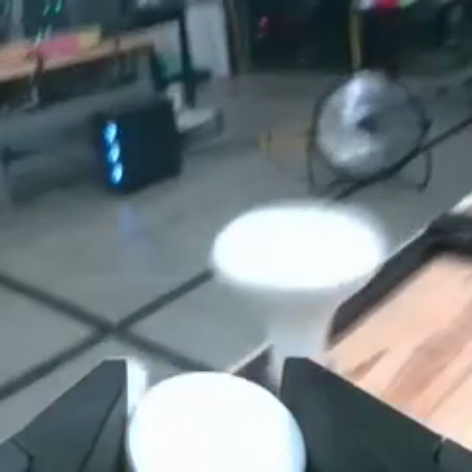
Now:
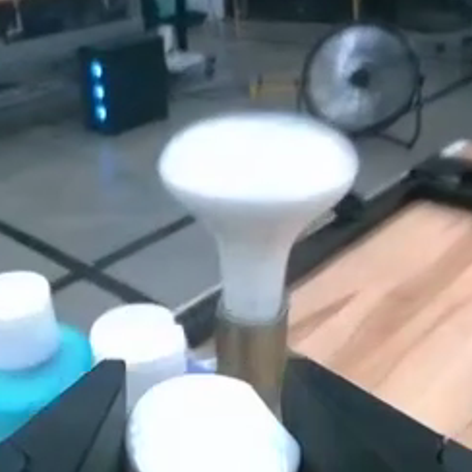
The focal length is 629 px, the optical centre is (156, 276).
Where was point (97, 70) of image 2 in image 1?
[111, 135]
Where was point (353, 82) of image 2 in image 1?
[360, 129]
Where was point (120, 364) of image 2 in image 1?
on the gripper
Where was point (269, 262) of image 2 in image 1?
[312, 334]
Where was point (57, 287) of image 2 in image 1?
[84, 346]
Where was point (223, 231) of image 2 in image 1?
[272, 313]
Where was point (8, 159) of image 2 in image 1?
[30, 223]
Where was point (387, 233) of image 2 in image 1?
[411, 289]
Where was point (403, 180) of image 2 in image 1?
[421, 238]
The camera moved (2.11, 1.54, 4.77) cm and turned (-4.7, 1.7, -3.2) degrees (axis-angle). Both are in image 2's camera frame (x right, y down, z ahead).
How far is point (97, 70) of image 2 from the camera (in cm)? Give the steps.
Same point in image 1: (111, 135)
Lens distortion: small
Without the rotation = (111, 135) rotated by (4.7, -1.7, 3.2) degrees = (101, 76)
Shift in y = 76 - 70 = 6 px, too small to triangulate
Depth ~ 343.2 cm
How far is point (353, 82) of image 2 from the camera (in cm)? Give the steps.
Same point in image 1: (360, 129)
Lens distortion: small
Without the rotation = (360, 129) rotated by (4.7, -1.7, 3.2) degrees = (353, 86)
Shift in y = 86 - 82 = 4 px, too small to triangulate
Depth ~ 300.1 cm
